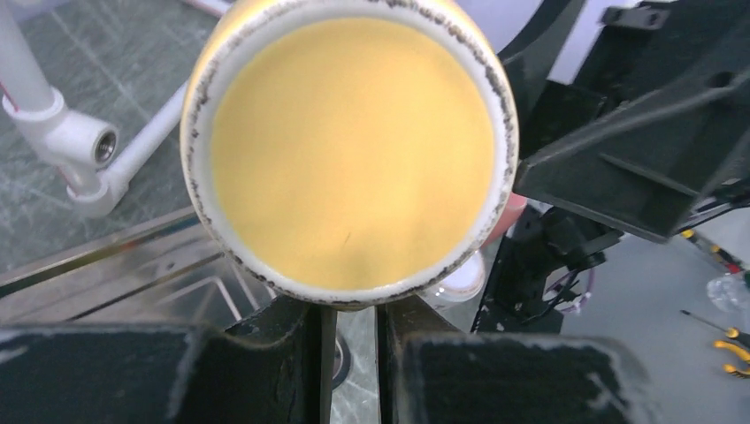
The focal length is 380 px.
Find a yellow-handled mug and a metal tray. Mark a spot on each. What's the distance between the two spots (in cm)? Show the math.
Yellow-handled mug: pixel (350, 125), depth ≈ 6.4 cm
Metal tray: pixel (149, 274), depth ≈ 39.9 cm
Difference in the image plane ≈ 24.5 cm
Depth difference = 39.9 − 6.4 = 33.5 cm
Distance = √(difference in the image plane² + depth difference²) = √(24.5² + 33.5²) = 41.5 cm
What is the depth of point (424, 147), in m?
0.067
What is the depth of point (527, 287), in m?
0.547
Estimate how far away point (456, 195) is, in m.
0.072
